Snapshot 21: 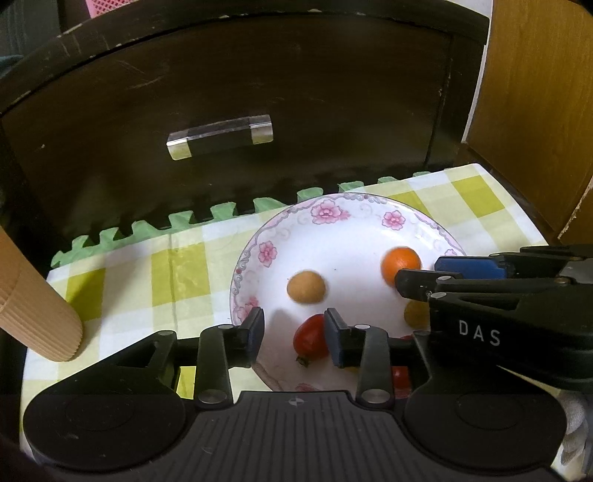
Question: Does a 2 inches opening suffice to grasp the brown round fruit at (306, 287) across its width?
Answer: yes

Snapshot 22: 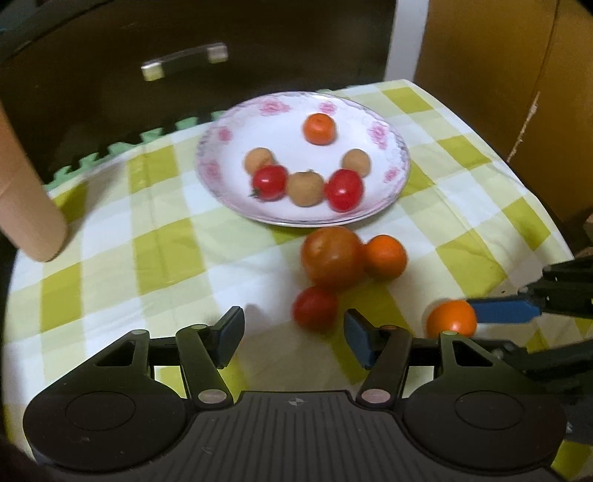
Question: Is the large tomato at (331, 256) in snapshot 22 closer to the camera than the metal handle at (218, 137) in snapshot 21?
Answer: yes

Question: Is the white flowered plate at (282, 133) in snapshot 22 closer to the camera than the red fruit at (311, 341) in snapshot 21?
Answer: no

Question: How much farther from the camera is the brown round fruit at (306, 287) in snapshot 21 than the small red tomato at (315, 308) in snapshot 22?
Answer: 1.5 inches

